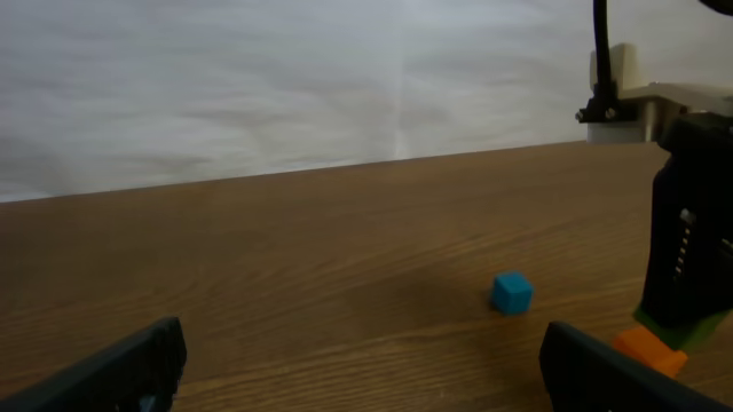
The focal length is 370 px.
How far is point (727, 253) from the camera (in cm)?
15.9
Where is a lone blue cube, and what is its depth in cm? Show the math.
Pixel: (512, 291)
Opposite edges: (511, 272), (511, 314)
Apparent size = 314 - 272 = 42 px
Physical size ≈ 3.9 cm
Distance from the camera = focal length · physical size / apparent size = 370 · 3.9 / 42 = 34.4 cm
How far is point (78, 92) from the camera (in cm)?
51.0
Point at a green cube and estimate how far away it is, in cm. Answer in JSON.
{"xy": [679, 332], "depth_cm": 20.2}
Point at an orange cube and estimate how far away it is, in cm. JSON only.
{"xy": [647, 348], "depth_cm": 24.2}
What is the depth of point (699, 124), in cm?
15.3
